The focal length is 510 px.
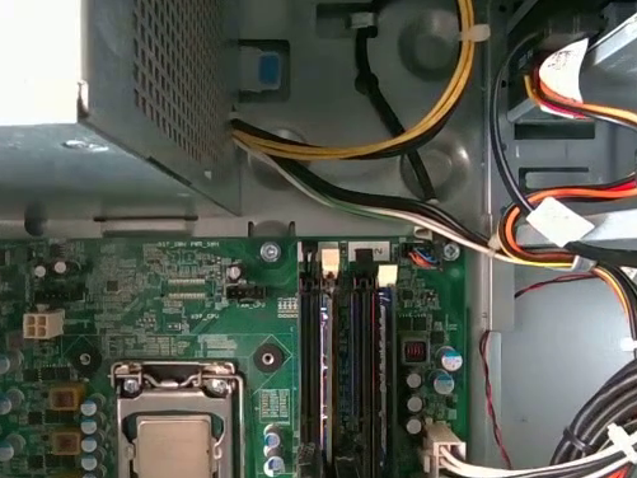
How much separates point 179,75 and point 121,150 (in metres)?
0.042

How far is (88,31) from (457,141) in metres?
0.177

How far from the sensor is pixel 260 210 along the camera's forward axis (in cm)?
21.4

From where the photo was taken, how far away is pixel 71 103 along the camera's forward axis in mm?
63

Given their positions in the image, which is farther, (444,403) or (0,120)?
(444,403)

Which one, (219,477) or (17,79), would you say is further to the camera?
(219,477)

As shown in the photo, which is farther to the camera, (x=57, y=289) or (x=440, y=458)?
(x=57, y=289)

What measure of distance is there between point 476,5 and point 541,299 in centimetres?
12.6

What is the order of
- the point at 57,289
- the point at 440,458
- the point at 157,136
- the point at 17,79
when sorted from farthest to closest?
the point at 57,289, the point at 440,458, the point at 157,136, the point at 17,79

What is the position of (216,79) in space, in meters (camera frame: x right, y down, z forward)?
(-0.032, -0.050, 0.161)

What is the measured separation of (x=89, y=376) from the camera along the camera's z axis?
0.198m

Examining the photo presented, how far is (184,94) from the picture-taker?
0.118 m

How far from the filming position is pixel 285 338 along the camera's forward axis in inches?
7.96

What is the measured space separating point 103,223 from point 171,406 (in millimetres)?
80

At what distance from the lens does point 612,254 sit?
0.470 ft

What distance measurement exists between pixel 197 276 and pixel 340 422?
0.264 ft

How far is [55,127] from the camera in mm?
65

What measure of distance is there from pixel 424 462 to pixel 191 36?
161 millimetres

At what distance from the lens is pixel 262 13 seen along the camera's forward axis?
0.218 metres

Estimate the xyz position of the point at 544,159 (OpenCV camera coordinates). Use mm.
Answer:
(93, -32, 212)

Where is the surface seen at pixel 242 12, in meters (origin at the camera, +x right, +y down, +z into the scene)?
(-0.033, -0.096, 0.218)

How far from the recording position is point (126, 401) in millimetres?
194

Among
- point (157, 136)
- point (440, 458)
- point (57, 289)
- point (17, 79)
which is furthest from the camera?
point (57, 289)
